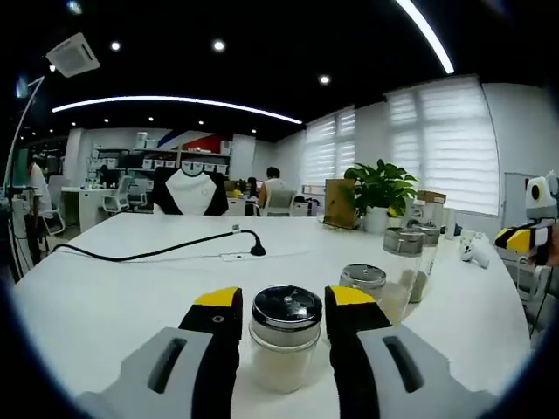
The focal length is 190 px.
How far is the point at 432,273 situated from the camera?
312mm

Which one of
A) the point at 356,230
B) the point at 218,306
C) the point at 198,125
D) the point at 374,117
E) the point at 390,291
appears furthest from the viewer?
the point at 198,125

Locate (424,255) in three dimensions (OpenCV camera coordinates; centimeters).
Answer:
(20.4, 7.0, 20.5)

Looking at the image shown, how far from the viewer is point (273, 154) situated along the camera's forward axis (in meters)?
5.64

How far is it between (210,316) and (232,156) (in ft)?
17.10

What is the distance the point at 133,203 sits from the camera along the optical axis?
9.006 feet

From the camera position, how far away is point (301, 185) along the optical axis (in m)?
4.40

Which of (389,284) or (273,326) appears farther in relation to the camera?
(389,284)

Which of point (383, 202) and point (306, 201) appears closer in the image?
point (383, 202)

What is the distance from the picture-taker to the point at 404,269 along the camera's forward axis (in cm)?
16.5

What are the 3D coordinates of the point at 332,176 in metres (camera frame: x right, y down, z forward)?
(0.915, -0.597, 3.492)

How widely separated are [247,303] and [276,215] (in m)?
2.54

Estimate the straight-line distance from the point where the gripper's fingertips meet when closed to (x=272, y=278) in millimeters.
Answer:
202

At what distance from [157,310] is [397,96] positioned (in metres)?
3.26

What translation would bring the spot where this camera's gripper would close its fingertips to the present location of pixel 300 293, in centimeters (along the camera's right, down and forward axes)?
(1.2, 0.4, -1.7)

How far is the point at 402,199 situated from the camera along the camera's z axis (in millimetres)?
765

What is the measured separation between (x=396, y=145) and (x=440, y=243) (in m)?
2.11

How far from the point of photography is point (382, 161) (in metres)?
0.83

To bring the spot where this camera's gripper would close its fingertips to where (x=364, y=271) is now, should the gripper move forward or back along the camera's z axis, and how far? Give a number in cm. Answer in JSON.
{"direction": "forward", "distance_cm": 2.4}

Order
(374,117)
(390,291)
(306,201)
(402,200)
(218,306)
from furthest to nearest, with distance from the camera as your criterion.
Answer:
(306,201)
(374,117)
(402,200)
(390,291)
(218,306)

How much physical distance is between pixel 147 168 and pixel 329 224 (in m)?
4.80

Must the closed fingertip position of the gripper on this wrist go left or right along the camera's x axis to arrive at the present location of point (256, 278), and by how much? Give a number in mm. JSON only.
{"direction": "left", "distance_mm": 49}

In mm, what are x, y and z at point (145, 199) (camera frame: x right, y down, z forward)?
(-2938, -162, 3029)

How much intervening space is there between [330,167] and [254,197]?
162.1 cm

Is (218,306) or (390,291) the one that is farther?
(390,291)

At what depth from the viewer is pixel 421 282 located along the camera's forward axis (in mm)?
207

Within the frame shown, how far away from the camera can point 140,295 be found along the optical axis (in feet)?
0.56
